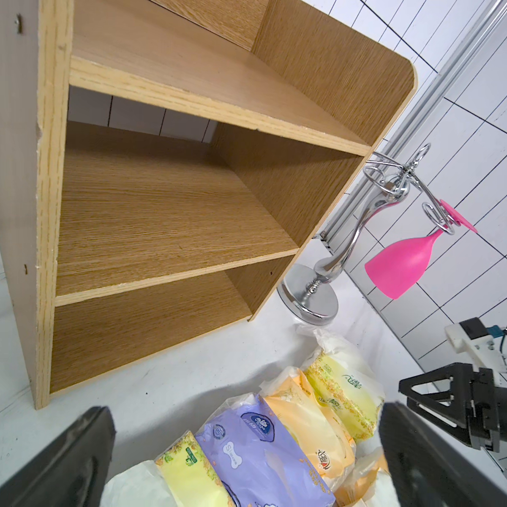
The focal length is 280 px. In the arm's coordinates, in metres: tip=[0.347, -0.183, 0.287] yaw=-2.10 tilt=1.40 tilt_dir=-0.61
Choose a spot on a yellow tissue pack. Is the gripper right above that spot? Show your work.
Yellow tissue pack: pixel (195, 484)
Where the gripper would land: below the picture
Gap right in the picture ~ 0.060 m
Gap up in the picture ~ 0.042 m
Picture right, in the arm's axes = (cos(yaw), sin(yaw)) = (cos(-2.10), sin(-2.10)) = (-0.505, -0.863)
Picture up, in the arm's axes = (-sin(yaw), cos(yaw)) = (0.863, -0.505)
Move = gap right * picture right + gap up * picture up = 0.060 * (-0.505, -0.863) + 0.042 * (0.863, -0.505) = (0.006, -0.073) m
Goal = tip + move = (0.347, -0.183) + (0.006, -0.073) = (0.353, -0.256) m
Length of the move = sqrt(0.006**2 + (-0.073)**2) = 0.073 m
Lined up (within 0.02 m)? 0.073 >= 0.02, so no
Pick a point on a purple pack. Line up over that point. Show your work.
Purple pack: pixel (268, 474)
Where the gripper would land: below the picture
Gap right in the picture ~ 0.134 m
Gap up in the picture ~ 0.058 m
Picture right, in the arm's axes = (cos(yaw), sin(yaw)) = (cos(-2.10), sin(-2.10)) = (-0.505, -0.863)
Picture up, in the arm's axes = (-sin(yaw), cos(yaw)) = (0.863, -0.505)
Move = gap right * picture right + gap up * picture up = 0.134 * (-0.505, -0.863) + 0.058 * (0.863, -0.505) = (-0.018, -0.145) m
Goal = tip + move = (0.347, -0.183) + (-0.018, -0.145) = (0.329, -0.328) m
Length of the move = sqrt((-0.018)**2 + (-0.145)**2) = 0.146 m
Lined up before moving (within 0.02 m)? 0.146 >= 0.02, so no
